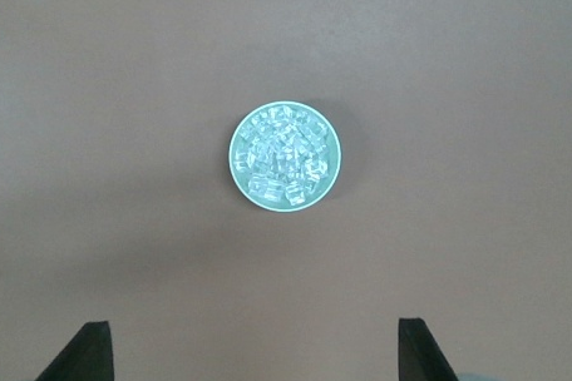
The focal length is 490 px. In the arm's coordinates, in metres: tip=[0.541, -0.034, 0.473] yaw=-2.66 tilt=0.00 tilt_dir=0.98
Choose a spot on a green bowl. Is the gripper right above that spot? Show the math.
Green bowl: at (241, 178)
Where the gripper would land: (276, 158)
Error right in the picture ≈ -0.042 m
Error up in the picture ≈ -0.023 m
Picture right, in the arm's axes = (cos(yaw), sin(yaw)) = (cos(-2.66), sin(-2.66)) = (-0.886, -0.463)
Picture up, in the arm's axes = (-sin(yaw), cos(yaw)) = (0.463, -0.886)
Move = error right × picture right + error up × picture up = -0.042 × (-0.886, -0.463) + (-0.023) × (0.463, -0.886) = (0.027, 0.040) m
Goal = tip + move = (0.541, -0.034) + (0.027, 0.040) = (0.568, 0.006) m
Distance to move = √(0.027² + 0.040²) = 0.048 m
Lined up (within 0.02 m)? 0.048 ≥ 0.02, so no
